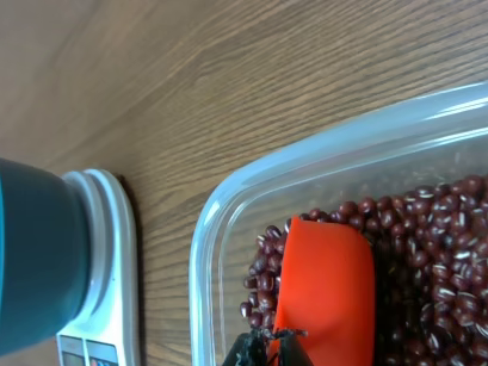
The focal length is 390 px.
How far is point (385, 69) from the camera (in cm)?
18.2
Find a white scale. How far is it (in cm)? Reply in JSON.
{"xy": [97, 340], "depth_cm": 33.9}
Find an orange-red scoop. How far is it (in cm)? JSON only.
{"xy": [325, 308], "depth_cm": 11.8}
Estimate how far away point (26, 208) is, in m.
0.274
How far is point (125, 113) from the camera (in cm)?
37.5
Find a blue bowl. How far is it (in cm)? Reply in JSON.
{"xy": [25, 231], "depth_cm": 26.7}
